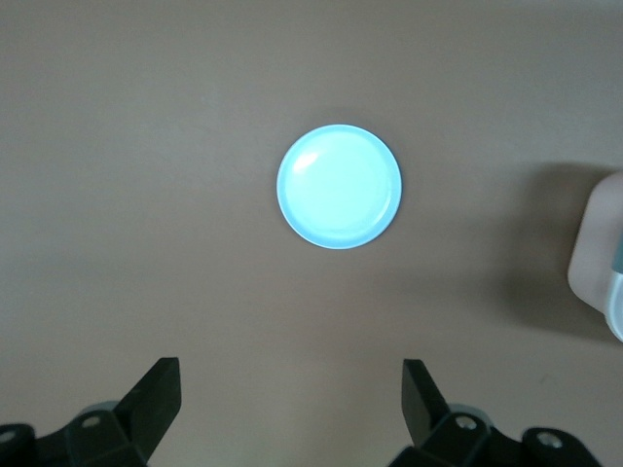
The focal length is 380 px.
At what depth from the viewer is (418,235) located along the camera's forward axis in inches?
22.96

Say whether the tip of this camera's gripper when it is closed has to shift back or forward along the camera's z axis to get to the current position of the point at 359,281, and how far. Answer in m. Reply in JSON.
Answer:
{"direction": "forward", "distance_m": 0.438}

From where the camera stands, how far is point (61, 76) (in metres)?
0.599

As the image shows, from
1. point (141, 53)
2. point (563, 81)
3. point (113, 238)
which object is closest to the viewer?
point (563, 81)

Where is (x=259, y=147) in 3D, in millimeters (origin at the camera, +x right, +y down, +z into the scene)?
(-86, -140, 586)

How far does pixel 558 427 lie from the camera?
607 mm

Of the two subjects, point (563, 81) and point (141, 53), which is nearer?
point (563, 81)

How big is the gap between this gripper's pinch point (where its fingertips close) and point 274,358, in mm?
496

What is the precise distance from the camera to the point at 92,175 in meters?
0.618

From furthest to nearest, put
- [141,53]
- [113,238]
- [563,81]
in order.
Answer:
[113,238] → [141,53] → [563,81]

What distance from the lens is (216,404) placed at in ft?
2.164

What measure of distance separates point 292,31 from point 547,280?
0.539m

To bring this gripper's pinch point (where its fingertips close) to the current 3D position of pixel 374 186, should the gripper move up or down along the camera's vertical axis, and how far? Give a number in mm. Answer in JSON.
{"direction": "up", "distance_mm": 140}

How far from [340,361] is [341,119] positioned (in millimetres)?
389

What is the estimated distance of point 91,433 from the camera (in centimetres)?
9.9

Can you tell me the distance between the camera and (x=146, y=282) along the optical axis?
2.092ft

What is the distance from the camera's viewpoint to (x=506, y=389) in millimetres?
606

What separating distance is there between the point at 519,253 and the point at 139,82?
64.6cm

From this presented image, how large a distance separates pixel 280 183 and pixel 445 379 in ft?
1.357

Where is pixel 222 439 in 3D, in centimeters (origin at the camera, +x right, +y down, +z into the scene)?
(-16.5, 36.0, 66.9)

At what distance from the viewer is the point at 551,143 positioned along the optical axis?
544mm

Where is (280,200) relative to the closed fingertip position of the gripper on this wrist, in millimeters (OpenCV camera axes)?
(-41, -118, 413)

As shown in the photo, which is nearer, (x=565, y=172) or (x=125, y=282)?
(x=565, y=172)

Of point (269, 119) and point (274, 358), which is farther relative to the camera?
point (274, 358)

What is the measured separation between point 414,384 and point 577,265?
1.716 ft

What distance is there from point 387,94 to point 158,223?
0.416 m

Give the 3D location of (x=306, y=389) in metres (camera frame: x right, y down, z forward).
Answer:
(-0.014, 0.258, 0.639)
